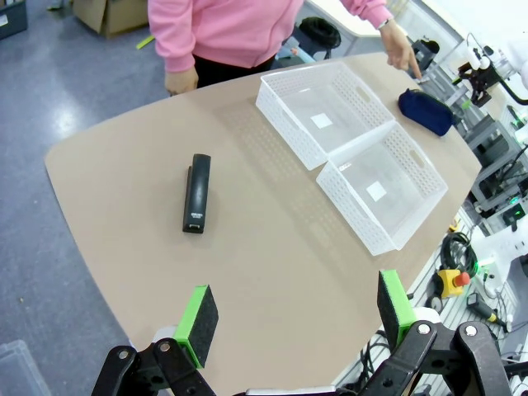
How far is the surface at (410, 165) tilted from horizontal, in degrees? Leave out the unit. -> 82
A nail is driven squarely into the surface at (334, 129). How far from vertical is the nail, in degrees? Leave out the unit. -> 0
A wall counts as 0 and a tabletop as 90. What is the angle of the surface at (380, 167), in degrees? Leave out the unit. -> 89
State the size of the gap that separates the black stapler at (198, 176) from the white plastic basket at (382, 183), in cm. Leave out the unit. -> 21.3
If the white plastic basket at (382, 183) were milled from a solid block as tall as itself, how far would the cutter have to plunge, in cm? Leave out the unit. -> 7.1
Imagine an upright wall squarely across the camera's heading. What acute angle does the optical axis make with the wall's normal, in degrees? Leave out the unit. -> 56
